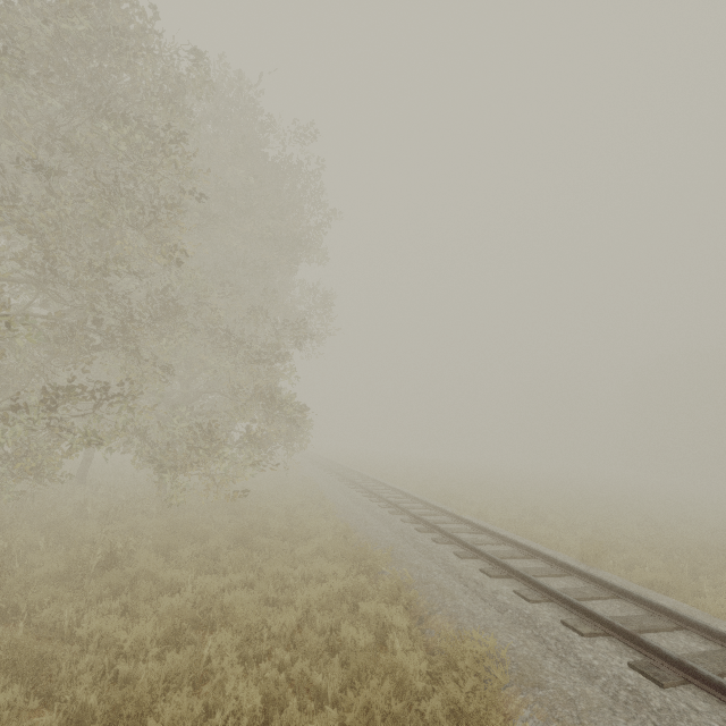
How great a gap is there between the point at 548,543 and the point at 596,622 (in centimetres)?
576

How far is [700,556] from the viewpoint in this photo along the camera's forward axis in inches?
430

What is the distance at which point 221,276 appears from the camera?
46.9ft

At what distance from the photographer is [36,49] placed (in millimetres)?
6637

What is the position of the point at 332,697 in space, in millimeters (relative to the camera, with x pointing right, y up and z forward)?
(-360, -4001, 4348)

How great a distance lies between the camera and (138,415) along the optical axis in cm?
832

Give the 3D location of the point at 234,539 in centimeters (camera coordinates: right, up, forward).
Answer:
(-352, -483, 993)

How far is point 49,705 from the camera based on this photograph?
13.6 ft

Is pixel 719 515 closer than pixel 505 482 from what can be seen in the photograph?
Yes

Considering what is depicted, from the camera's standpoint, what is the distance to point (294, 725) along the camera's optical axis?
12.0 ft

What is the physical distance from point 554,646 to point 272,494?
12.9 metres

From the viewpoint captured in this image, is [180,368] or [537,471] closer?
[180,368]

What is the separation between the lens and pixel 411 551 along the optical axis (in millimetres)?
9086

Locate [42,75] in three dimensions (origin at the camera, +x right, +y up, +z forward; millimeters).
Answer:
(-5635, 5056, 6383)

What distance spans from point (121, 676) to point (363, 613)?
3339 millimetres

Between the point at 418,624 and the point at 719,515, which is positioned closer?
the point at 418,624

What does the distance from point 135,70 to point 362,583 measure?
36.9 feet

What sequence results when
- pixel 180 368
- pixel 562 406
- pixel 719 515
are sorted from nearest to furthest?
pixel 180 368 < pixel 719 515 < pixel 562 406

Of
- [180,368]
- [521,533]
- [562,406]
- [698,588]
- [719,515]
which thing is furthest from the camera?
[562,406]

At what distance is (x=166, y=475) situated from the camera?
936 centimetres
